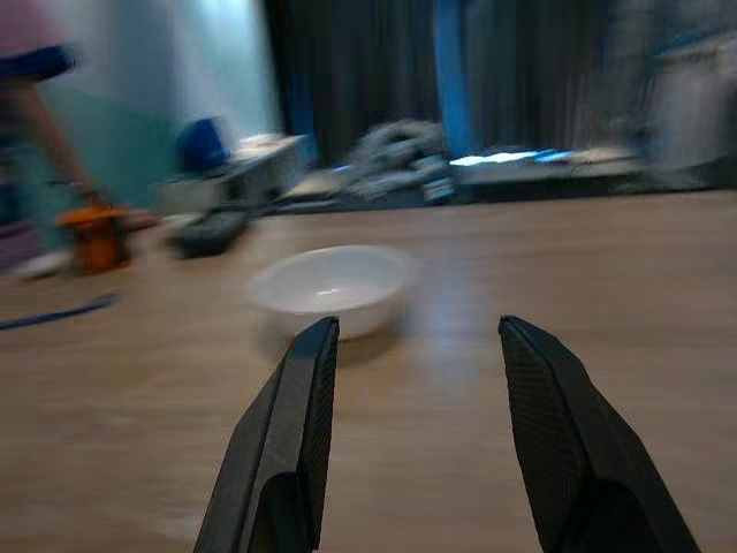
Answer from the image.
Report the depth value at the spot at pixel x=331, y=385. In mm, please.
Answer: approx. 93 mm
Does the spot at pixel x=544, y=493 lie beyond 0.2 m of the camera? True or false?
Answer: false
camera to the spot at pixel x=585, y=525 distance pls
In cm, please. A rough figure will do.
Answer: approx. 7 cm
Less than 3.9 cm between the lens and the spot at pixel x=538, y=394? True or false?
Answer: false
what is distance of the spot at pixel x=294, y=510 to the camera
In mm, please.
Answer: approx. 68 mm
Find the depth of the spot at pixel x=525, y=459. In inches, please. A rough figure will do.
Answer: approx. 4 in
